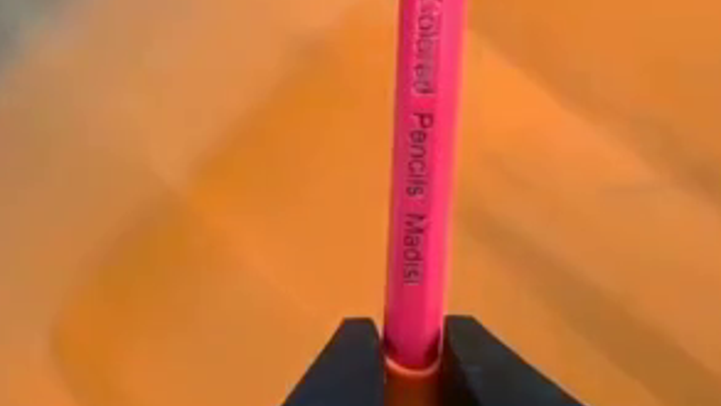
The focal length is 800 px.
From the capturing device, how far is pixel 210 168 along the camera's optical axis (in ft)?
0.76

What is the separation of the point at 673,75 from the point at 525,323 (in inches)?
2.98

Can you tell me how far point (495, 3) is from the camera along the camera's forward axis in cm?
22.7

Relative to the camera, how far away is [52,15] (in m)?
0.26

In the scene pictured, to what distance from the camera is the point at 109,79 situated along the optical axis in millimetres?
249

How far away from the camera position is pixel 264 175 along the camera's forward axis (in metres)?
0.23

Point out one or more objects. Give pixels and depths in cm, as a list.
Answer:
- thin pink pencil (417, 67): 8.8 cm

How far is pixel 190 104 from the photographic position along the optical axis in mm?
240

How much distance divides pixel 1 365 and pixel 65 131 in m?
0.07

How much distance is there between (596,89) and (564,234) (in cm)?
4.1

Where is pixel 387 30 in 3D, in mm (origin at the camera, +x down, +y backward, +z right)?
(-50, -232, 8)

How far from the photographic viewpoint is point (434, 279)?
3.72 inches

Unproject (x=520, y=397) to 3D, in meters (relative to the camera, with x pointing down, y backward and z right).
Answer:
(0.020, -0.081, 0.016)

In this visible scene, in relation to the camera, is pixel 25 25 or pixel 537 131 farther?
pixel 25 25

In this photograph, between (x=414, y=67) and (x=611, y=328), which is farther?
(x=611, y=328)

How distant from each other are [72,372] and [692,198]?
0.567 feet

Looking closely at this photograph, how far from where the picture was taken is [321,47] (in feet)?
0.77

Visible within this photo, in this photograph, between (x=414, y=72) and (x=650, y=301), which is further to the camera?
(x=650, y=301)
